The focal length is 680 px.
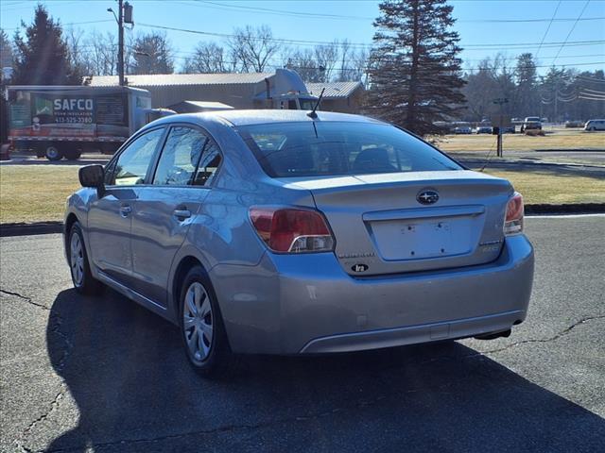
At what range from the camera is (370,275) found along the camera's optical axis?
368 cm

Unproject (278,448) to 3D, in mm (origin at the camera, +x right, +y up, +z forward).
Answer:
(-117, -1084, 3326)

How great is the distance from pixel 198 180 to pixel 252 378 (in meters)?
1.33

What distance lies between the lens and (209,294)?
407 centimetres

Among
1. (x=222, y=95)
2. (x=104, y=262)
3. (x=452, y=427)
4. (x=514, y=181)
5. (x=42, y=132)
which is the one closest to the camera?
(x=452, y=427)

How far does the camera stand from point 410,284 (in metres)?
3.69

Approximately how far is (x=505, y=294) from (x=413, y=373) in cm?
80

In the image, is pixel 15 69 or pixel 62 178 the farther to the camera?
pixel 15 69

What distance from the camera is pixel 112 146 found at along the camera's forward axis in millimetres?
34031

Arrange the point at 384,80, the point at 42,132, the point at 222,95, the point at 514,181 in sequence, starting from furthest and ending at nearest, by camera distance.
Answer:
1. the point at 222,95
2. the point at 384,80
3. the point at 42,132
4. the point at 514,181

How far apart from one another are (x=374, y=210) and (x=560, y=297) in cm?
327

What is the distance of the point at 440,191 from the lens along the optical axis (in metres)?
3.88

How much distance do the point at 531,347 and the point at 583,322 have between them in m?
0.88

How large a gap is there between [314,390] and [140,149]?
8.58ft

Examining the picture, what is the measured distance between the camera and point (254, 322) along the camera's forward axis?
3.72 metres

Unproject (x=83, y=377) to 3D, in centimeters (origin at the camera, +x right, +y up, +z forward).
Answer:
(-139, -96, 434)

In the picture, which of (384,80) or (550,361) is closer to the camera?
(550,361)

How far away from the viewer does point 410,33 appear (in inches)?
1722

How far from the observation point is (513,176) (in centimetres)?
2070

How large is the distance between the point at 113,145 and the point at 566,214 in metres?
26.0

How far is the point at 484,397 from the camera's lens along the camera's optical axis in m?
3.95

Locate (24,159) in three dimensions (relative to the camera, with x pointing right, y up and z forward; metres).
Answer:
(-13.88, 3.32, 34.06)

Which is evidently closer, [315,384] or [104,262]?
[315,384]
